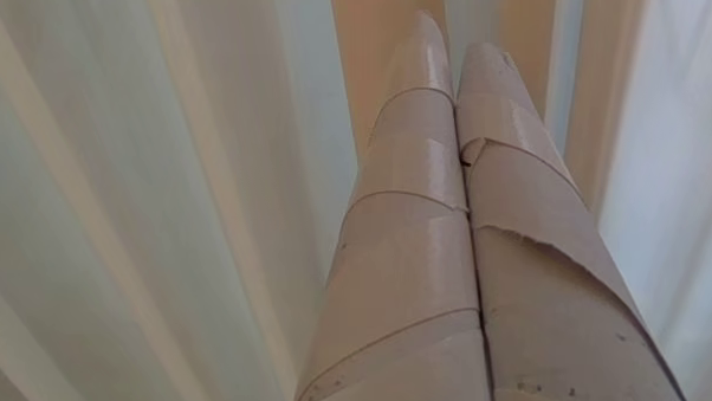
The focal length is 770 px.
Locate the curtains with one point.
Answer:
(101, 58)

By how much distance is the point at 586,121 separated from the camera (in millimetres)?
600

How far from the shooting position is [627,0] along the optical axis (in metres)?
0.506

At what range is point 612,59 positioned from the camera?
547 millimetres

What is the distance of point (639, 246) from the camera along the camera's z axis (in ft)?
2.565
